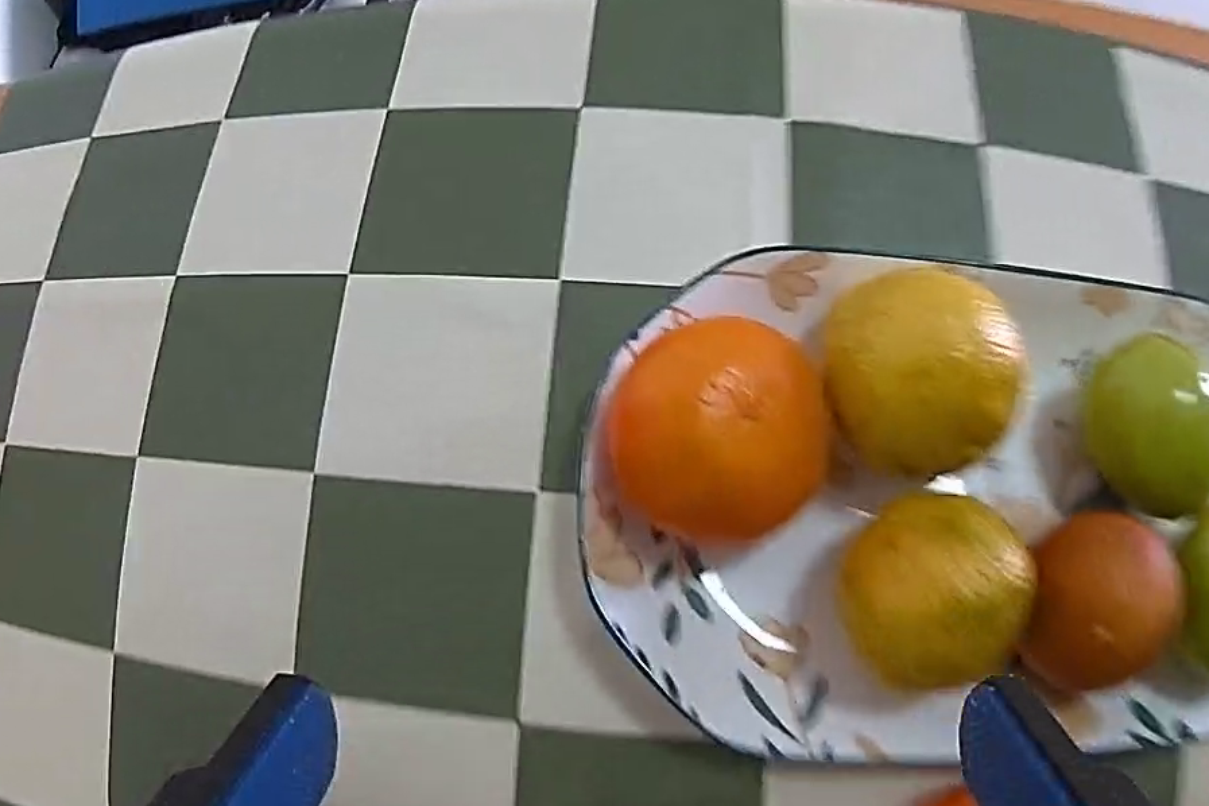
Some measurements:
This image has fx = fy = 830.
Relative to the patterned plate near (739,635), where is the apple near (1158,415) along the camera's left/right, up/down and forward/back axes? Answer in inches. A rough figure will do.
=> Right 5in, up 3in, back 1in.
The orange near (716,415) won't move. To reach it, does the patterned plate near (739,635) go up or down in the image?
=> Up.
Is the orange near (716,415) positioned on the right or on the left of the apple, as seen in the image?
=> Left.
In terms of width, is the orange near (716,415) smaller than 2in? (Y/N)
=> N.
